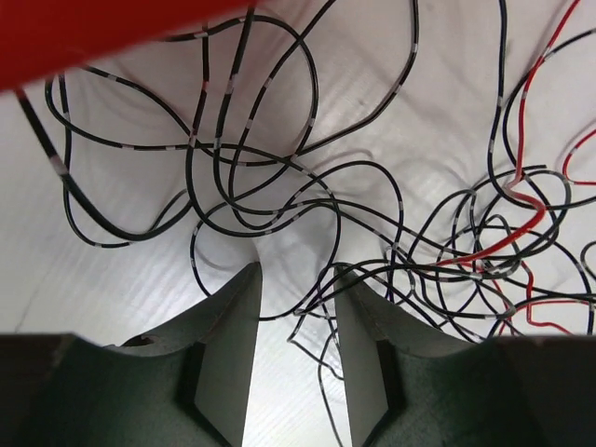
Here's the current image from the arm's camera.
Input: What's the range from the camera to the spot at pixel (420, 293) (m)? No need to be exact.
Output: 0.17 metres
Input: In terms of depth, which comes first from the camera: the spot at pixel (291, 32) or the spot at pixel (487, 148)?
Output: the spot at pixel (291, 32)
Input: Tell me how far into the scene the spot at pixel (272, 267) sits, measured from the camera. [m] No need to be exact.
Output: 0.15 metres
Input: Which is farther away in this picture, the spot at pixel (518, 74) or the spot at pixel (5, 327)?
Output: the spot at pixel (5, 327)
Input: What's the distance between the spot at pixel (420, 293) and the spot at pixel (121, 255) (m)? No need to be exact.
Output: 0.13 metres
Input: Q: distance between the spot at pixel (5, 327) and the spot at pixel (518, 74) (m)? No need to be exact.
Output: 0.22 metres
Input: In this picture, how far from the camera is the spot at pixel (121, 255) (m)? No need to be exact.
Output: 0.14 metres
